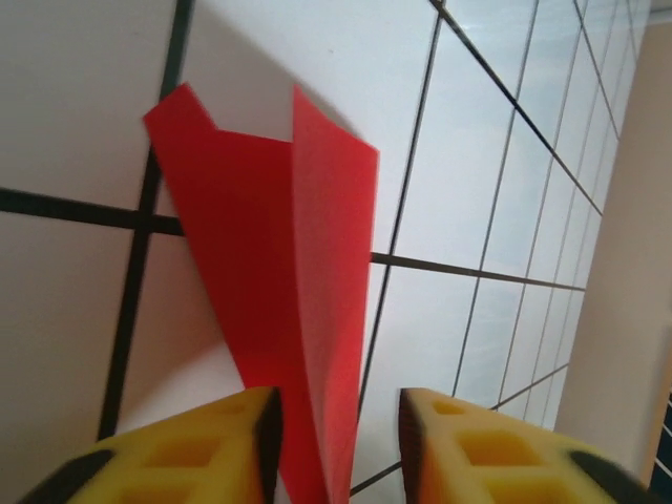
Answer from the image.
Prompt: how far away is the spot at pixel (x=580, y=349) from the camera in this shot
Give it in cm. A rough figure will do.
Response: 60 centimeters.

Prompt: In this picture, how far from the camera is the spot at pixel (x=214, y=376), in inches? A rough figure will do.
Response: Around 4 inches.

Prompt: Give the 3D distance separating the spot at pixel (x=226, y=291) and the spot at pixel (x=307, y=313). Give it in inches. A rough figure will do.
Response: Around 1 inch, point to point.

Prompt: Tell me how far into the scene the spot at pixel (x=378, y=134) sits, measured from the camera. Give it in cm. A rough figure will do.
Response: Approximately 15 centimeters.

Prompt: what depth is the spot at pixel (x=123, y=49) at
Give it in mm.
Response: Approximately 79 millimeters.

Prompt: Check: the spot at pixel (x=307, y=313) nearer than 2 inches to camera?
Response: No.

